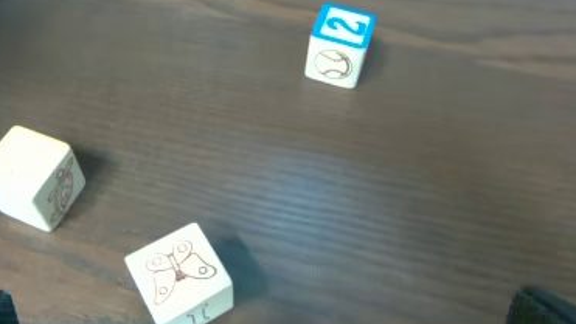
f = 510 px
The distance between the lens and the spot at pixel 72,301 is 20.1 cm.
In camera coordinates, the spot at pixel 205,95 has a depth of 26.8 cm.
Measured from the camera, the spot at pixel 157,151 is 24.5 cm away.
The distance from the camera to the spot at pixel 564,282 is 22.5 cm.
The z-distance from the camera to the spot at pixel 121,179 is 23.5 cm.
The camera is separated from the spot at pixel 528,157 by 26.2 cm.
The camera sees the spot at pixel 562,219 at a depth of 24.3 cm.
